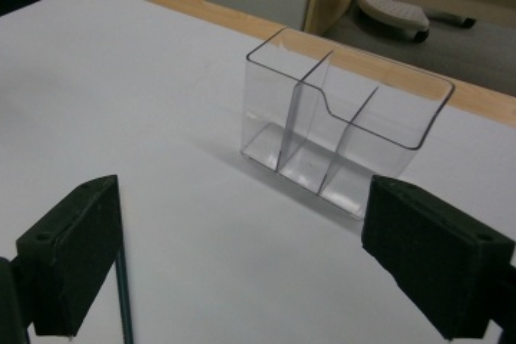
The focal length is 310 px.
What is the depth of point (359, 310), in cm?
20.7
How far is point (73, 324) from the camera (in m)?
0.069
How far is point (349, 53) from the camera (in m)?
0.230
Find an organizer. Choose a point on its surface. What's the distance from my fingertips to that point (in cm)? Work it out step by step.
Where the fingertips would meet: pixel (239, 190), depth ≈ 11.2 cm
Organizer: pixel (343, 106), depth ≈ 25.1 cm
Forward = object depth - fingertip depth = 25.1 - 11.2 = 13.9 cm
Right of the fingertips ≈ 9.5 cm
Down from the fingertips ≈ -5.9 cm
Straight-line distance = √(forward² + right² + down²) = √(13.9² + 9.5² + (-5.9)²) = 17.8 cm
